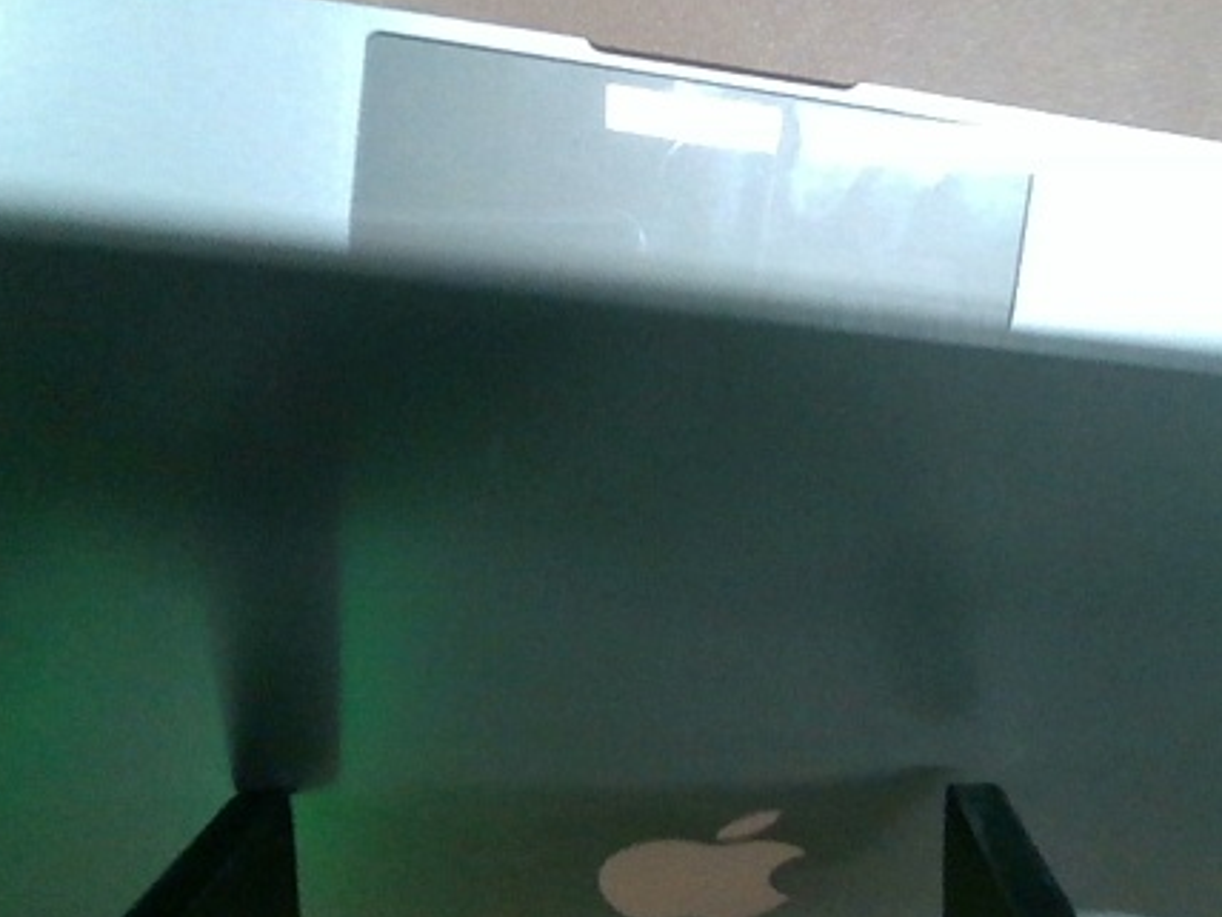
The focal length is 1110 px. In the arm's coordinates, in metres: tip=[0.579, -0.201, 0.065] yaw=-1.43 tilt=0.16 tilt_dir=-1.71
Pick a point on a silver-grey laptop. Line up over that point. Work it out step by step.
Silver-grey laptop: at (632, 569)
Spot straight below the gripper: (624, 813)
Offset right in the picture ~ -0.001 m
Offset up in the picture ~ 0.049 m
Picture right, in the arm's axes = (cos(yaw), sin(yaw)) = (cos(-1.43), sin(-1.43)) = (0.140, -0.990)
Picture up, in the arm's axes = (-sin(yaw), cos(yaw)) = (0.990, 0.140)
Move = offset right * picture right + offset up * picture up = -0.001 * (0.140, -0.990) + 0.049 * (0.990, 0.140) = (0.048, 0.008) m
Goal = tip + move = (0.579, -0.201) + (0.048, 0.008) = (0.627, -0.193) m
Length of the move = sqrt(0.048**2 + 0.008**2) = 0.049 m
Already lined up (within 0.02 m)? 0.049 >= 0.02, so no
